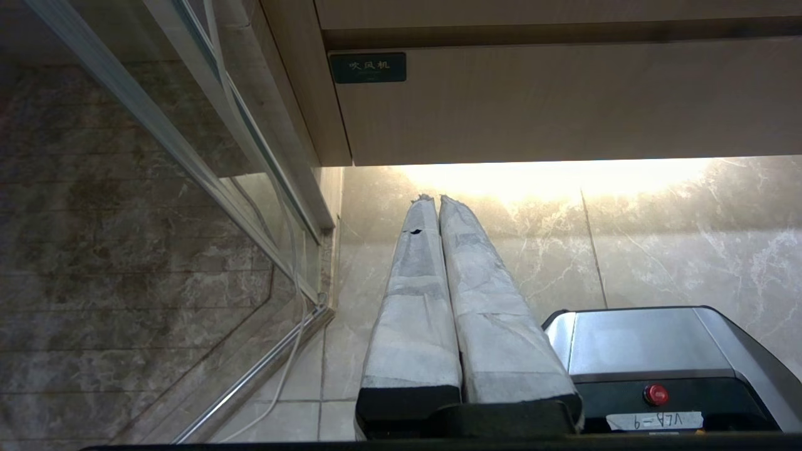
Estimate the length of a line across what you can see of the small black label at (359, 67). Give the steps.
Actual size ~ 9.3 cm
Endpoints: (331, 69), (405, 66)
Apparent size = sqrt((405 - 331)**2 + (69 - 66)**2) = 74 px
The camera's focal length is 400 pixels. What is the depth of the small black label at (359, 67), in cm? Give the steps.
Distance from the camera = focal length * actual size / apparent size = 400 * 9.3 / 74 = 50.3 cm
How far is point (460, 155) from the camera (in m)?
0.685
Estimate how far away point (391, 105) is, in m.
0.568
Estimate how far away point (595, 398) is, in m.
0.505
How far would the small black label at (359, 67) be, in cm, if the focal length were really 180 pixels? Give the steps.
Distance from the camera = focal length * actual size / apparent size = 180 * 9.3 / 74 = 22.6 cm
